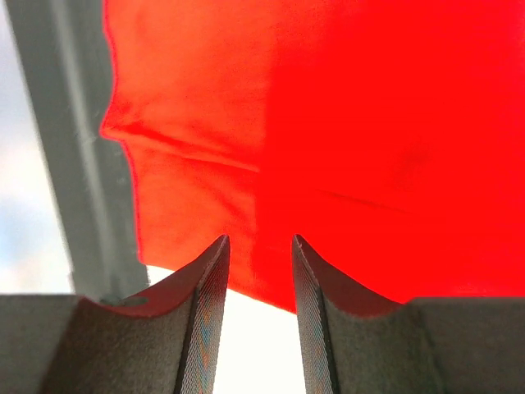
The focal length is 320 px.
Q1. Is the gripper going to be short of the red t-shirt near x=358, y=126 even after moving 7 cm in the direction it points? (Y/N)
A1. N

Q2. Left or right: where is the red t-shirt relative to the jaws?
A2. I'd say right.

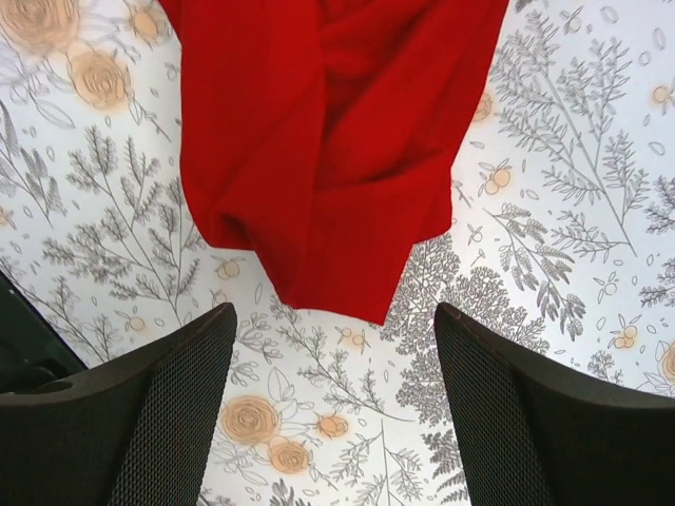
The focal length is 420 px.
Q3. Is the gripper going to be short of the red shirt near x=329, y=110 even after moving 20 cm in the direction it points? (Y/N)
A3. N

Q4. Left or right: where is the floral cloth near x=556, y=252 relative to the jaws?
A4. I'd say right.

